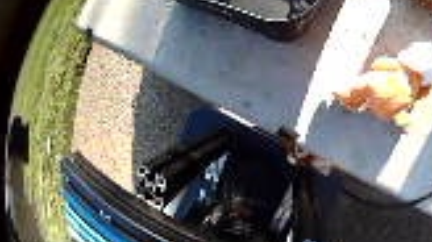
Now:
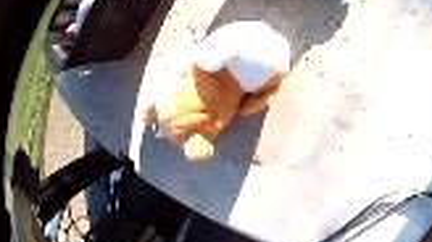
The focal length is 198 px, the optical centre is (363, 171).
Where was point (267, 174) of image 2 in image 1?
[409, 141]
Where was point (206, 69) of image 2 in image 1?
[415, 70]
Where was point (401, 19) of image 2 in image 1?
out of view
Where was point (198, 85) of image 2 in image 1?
[408, 79]
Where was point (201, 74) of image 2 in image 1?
[411, 72]
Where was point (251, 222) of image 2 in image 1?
[393, 177]
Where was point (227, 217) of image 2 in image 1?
[377, 175]
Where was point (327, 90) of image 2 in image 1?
out of view
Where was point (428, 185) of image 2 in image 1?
out of view
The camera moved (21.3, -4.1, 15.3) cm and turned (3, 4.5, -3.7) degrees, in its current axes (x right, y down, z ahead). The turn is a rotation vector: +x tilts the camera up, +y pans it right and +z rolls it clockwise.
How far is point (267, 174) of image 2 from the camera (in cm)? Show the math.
Match in image 1: (409, 141)
Lens distortion: too large to triangulate
Depth: about 27.5 cm
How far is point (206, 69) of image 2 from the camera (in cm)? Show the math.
Match in image 1: (415, 70)
Lens distortion: too large to triangulate
Depth: about 13.9 cm
